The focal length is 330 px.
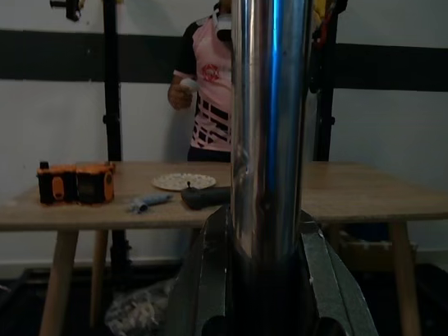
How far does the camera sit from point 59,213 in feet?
2.126

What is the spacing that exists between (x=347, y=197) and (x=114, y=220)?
0.542 metres

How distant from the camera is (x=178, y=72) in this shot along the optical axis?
3.908ft

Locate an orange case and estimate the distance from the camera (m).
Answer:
(74, 182), 0.669 m

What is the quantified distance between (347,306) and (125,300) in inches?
50.65

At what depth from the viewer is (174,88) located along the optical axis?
1.015m

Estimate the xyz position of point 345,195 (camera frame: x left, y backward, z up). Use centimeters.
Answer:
(-30.7, -80.4, -6.9)

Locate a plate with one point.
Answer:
(184, 181)

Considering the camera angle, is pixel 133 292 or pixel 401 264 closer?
pixel 401 264

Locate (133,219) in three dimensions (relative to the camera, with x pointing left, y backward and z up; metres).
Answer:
(0.170, -0.620, -0.099)

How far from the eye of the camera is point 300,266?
0.072m

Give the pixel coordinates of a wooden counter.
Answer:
(355,198)

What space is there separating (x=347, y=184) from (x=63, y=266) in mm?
743

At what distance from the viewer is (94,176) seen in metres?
0.659

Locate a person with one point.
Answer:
(210,101)

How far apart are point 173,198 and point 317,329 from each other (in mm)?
689

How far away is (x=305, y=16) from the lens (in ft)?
0.222

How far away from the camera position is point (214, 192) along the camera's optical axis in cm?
69.1

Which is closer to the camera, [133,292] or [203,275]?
[203,275]

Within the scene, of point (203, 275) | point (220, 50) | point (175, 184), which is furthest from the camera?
point (220, 50)

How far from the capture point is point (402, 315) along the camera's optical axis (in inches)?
30.34
